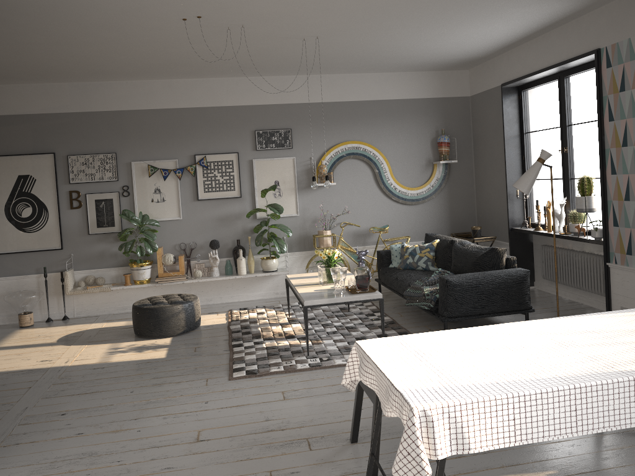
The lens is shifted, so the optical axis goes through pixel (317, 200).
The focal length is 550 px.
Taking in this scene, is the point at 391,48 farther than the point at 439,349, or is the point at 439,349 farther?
the point at 391,48

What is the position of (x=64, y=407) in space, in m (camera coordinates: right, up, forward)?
(-1.87, -1.53, 4.05)

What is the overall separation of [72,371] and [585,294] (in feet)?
17.4

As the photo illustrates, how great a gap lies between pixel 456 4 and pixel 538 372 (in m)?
3.58

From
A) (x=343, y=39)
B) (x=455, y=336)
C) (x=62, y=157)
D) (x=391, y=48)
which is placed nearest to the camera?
(x=455, y=336)

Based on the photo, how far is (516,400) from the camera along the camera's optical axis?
6.18 ft

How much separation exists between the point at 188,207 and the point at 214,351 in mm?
2570

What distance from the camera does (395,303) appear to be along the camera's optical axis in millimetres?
6689

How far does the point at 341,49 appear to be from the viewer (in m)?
6.12

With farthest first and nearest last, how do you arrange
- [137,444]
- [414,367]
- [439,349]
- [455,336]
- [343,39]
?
[343,39]
[137,444]
[455,336]
[439,349]
[414,367]

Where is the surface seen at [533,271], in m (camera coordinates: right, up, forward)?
(2.78, -0.91, 7.05)

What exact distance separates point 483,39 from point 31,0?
445 cm

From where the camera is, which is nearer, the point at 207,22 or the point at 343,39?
the point at 207,22

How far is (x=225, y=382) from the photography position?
172 inches

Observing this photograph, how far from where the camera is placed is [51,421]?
382cm

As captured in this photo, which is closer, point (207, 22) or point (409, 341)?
point (409, 341)

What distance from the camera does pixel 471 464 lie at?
2.92m

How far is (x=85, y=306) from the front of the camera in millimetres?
7079

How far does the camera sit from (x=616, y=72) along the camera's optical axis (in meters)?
4.97

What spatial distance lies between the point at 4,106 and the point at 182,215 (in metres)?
2.56

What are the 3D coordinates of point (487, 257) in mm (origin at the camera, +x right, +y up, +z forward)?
(1680, -563, 5416)

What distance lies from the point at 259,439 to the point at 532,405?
6.50 feet

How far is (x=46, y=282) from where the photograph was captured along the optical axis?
6.87 m
